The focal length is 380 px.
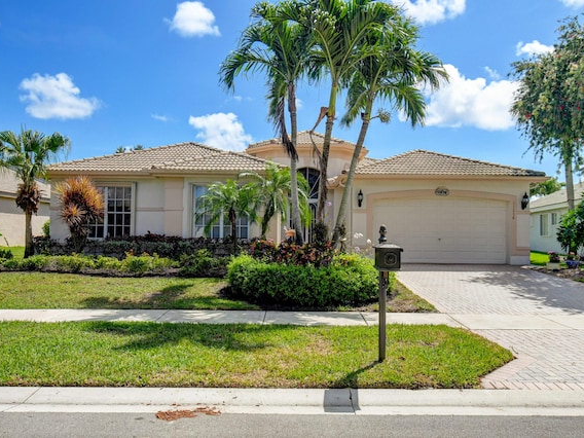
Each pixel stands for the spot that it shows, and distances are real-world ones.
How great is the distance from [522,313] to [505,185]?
9.19 metres

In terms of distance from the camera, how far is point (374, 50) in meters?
9.01

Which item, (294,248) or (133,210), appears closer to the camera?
(294,248)

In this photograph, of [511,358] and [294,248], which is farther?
[294,248]

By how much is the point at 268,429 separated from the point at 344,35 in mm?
8358

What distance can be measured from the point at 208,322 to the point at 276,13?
690 cm

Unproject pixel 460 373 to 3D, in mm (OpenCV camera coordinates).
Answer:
(2013, 1851, 4550)

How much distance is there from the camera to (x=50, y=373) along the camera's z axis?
4.50 metres

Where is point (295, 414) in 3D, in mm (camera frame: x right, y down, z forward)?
(37, 1947, 3807)

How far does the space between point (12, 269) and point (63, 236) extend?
354 centimetres

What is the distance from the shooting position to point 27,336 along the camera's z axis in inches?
230

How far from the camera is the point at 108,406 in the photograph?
3.97 meters

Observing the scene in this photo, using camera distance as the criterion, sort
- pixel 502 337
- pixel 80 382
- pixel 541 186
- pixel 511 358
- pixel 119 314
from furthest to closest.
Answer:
pixel 541 186 > pixel 119 314 > pixel 502 337 > pixel 511 358 > pixel 80 382

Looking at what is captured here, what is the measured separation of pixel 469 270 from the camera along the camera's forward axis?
13786 millimetres

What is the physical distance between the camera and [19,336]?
5846mm

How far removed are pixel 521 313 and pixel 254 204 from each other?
751cm

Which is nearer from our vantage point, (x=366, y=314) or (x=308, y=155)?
(x=366, y=314)

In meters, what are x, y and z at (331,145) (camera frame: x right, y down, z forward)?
(1.88, -3.49, 18.13)

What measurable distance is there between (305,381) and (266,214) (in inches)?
291

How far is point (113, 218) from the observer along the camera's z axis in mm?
15235

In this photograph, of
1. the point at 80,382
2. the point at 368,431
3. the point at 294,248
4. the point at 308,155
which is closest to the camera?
the point at 368,431

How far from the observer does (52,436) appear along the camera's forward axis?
3.41 metres

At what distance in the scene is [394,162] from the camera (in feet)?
54.5
